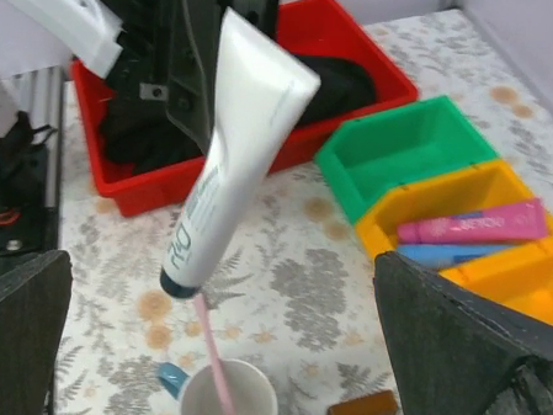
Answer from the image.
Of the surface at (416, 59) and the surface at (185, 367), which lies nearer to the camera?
The surface at (185, 367)

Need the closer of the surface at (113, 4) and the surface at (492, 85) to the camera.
The surface at (113, 4)

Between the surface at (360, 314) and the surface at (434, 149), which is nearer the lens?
The surface at (360, 314)

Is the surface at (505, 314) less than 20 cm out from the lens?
Yes

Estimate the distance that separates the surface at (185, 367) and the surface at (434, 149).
43.8 cm

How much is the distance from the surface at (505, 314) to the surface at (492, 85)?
82.1 cm

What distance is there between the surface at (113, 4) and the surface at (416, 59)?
61.8 cm

